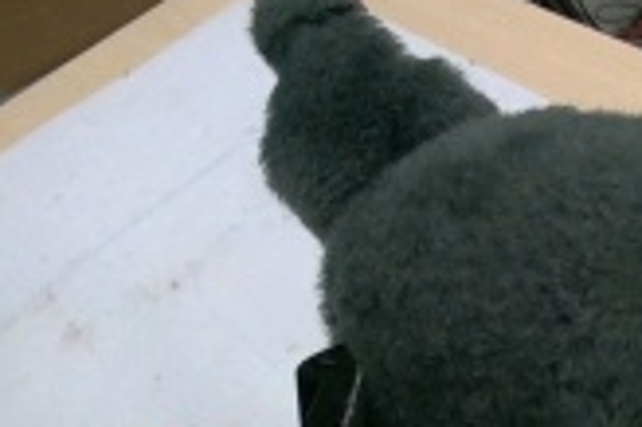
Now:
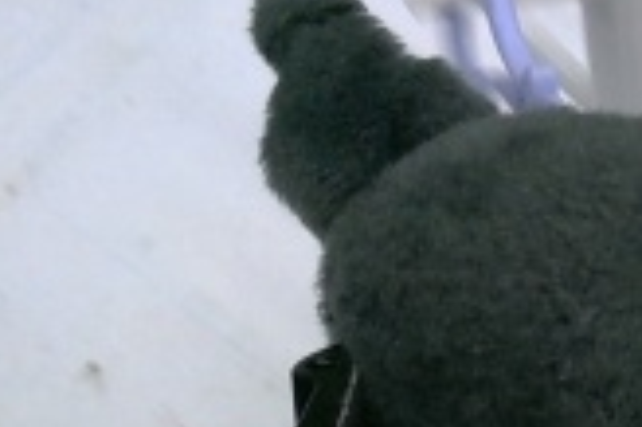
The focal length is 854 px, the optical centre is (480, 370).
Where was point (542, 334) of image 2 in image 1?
moved
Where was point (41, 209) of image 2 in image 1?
[200, 305]
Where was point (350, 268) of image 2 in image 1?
on the gripper
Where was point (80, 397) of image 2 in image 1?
out of view
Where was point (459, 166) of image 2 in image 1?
on the gripper
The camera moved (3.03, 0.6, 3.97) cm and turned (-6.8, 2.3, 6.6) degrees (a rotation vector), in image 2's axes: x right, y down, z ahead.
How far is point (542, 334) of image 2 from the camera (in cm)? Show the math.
In image 1: it moved, so can't triangulate
Depth by eye ~ 8.3 cm
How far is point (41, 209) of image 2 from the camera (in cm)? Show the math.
In image 1: (200, 305)
Lens distortion: small
Without the rotation = (200, 305) rotated by (6.8, -2.3, -6.6) degrees = (146, 236)
Parallax in x = 146 - 41 = 105 px
Pixels from centre = 146 - 480 = -334 px
Depth = (focal length * move right - pixels from centre * move ahead) / parallax = (854 * 3.03 - (-334) * 3.97) / 105 = (2587.62 - (-1325.98)) / 105 = 3913.6 / 105 = 37.3 cm
